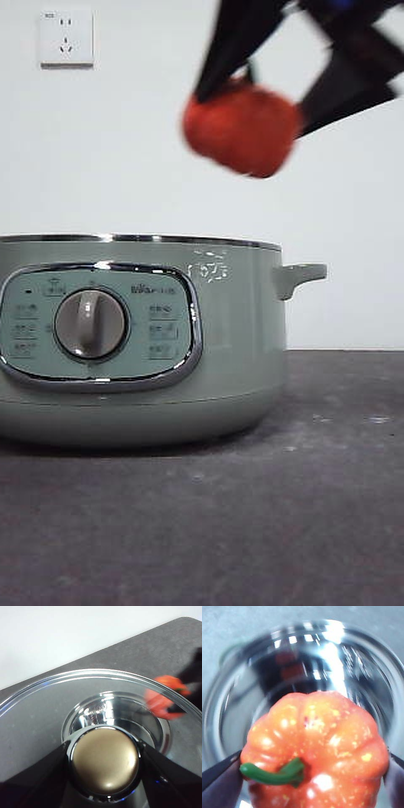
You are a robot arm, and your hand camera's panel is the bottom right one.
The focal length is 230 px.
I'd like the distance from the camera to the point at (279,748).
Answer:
11.0 centimeters
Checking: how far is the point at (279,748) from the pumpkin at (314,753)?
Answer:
1.7 centimeters
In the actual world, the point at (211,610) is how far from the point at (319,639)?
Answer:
42.6 centimeters
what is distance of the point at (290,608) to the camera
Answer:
56.0 centimeters
